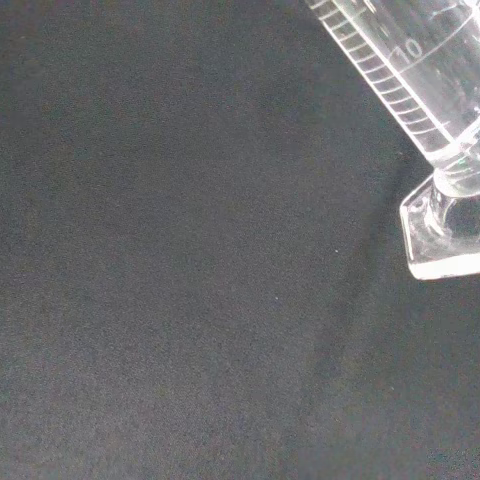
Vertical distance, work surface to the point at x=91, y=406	0 centimetres
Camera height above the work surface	27 centimetres
